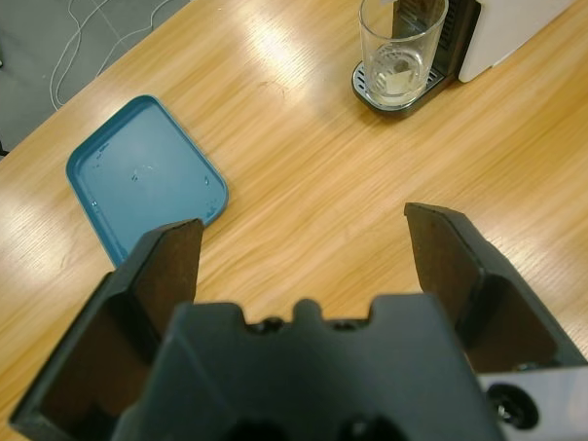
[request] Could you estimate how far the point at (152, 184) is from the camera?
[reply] 39.5 centimeters
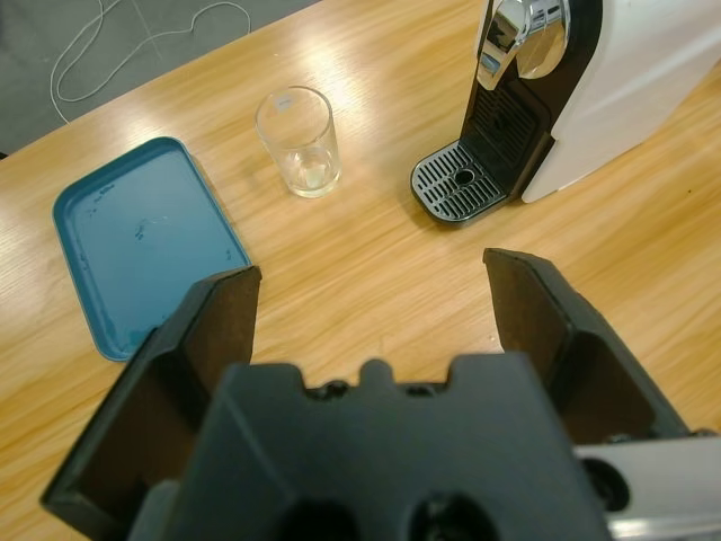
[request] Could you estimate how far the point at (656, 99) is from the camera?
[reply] 27.6 centimeters
